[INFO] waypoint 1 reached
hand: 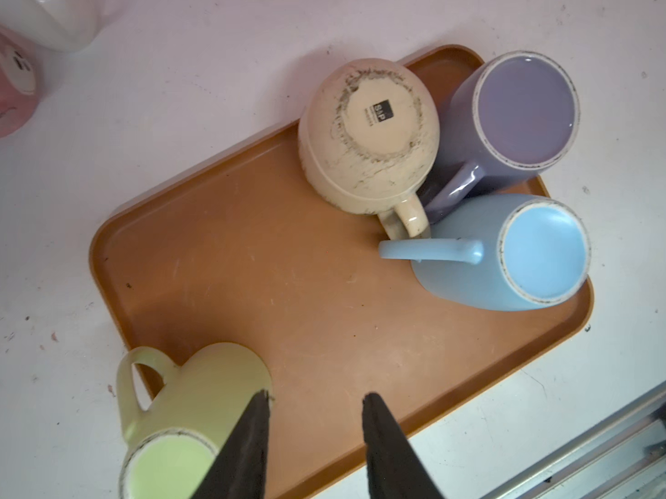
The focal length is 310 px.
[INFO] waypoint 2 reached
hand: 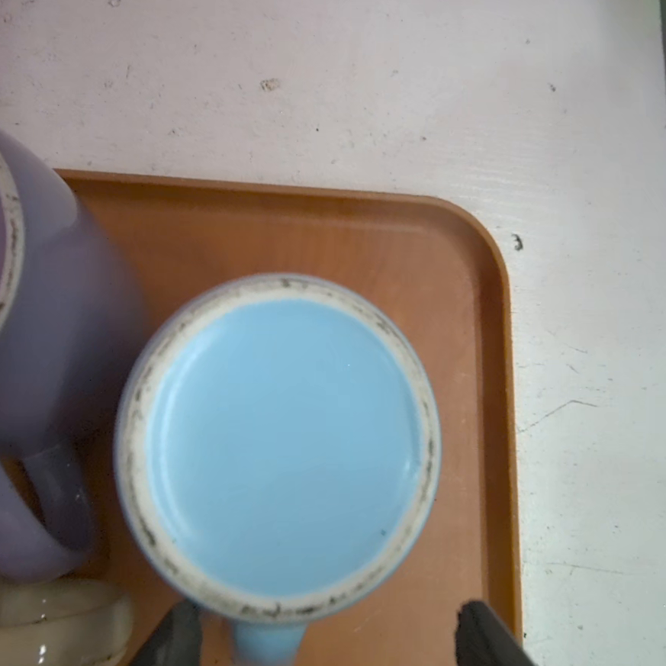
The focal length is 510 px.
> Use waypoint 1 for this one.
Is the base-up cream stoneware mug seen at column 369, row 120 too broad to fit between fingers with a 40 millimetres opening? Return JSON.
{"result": true}
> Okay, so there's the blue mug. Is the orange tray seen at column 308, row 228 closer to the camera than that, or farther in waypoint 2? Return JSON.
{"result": "farther"}
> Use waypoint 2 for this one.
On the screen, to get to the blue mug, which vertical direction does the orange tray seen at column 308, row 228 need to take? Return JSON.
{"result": "down"}
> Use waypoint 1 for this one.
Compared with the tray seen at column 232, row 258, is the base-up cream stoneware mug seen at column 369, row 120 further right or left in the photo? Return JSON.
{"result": "right"}
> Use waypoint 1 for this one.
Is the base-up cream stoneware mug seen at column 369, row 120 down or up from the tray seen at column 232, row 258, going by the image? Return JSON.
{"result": "up"}
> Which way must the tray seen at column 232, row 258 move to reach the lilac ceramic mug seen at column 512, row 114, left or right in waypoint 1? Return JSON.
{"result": "right"}
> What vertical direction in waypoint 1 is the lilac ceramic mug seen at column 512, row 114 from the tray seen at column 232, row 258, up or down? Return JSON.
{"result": "up"}
